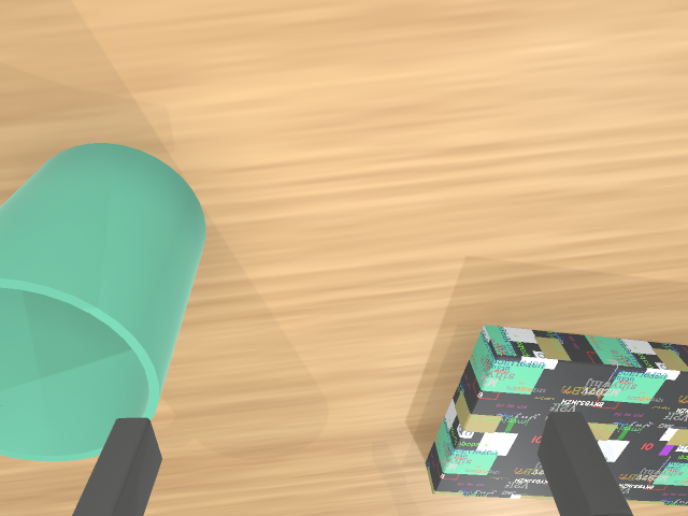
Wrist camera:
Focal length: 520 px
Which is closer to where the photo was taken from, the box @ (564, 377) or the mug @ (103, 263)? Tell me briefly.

That's the mug.

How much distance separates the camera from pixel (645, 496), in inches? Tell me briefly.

13.3 in or so.

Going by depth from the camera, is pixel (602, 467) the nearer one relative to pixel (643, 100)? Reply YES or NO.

YES

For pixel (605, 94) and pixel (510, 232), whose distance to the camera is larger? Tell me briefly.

Pixel (510, 232) is deeper.

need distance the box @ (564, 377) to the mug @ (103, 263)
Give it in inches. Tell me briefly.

The distance is about 9.0 in.

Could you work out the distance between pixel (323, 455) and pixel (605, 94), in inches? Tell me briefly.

About 10.1 in.

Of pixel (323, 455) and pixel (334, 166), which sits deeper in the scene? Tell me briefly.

I'd go with pixel (323, 455).

